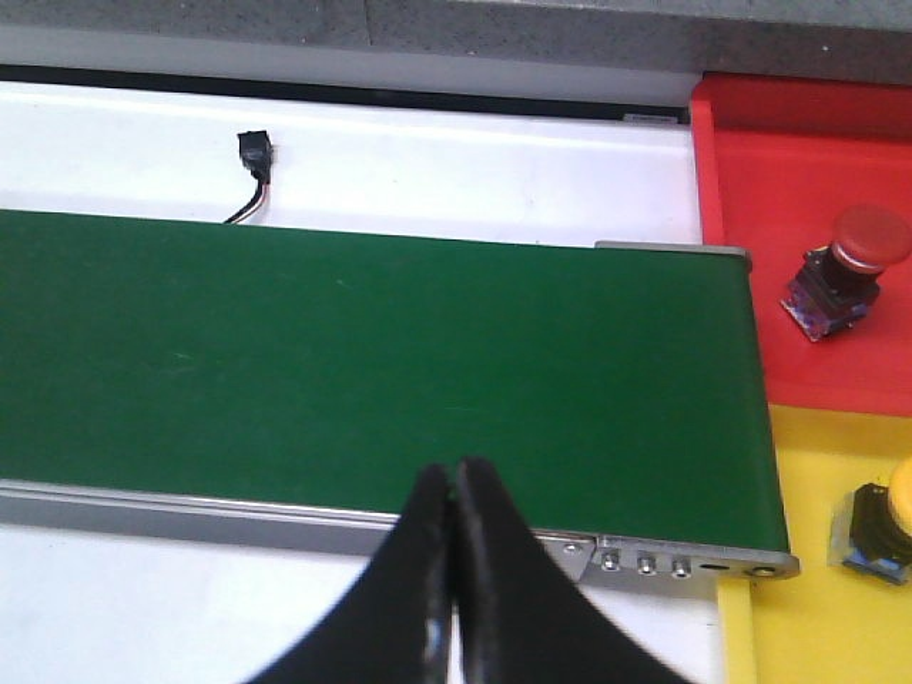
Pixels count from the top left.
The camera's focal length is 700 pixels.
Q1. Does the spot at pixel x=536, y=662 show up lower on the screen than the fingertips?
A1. Yes.

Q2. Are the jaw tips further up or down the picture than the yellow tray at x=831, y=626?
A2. In the picture, the jaw tips appear further up.

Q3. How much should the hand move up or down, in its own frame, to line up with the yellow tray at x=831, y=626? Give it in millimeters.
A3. In gripper coordinates, the vertical correction needed to align with the yellow tray at x=831, y=626 is 172 mm down.

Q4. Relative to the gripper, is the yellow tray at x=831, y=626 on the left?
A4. No.

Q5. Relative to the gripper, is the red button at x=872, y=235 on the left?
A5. No.

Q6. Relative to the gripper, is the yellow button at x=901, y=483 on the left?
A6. No.

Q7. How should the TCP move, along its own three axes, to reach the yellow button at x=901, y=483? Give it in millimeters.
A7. In gripper coordinates, the offset from the fingertips to the yellow button at x=901, y=483 is 178 mm right, 90 mm down and 150 mm forward.

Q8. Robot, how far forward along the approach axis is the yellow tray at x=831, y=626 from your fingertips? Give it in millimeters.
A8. The approach depth from the fingertips to the yellow tray at x=831, y=626 is about 159 mm.

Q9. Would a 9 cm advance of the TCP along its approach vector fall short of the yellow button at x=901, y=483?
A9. Yes.

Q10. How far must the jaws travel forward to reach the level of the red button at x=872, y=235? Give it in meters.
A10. Counting only the direction the gripper points, the red button at x=872, y=235 is ahead of the jaw tips by 0.247 m.

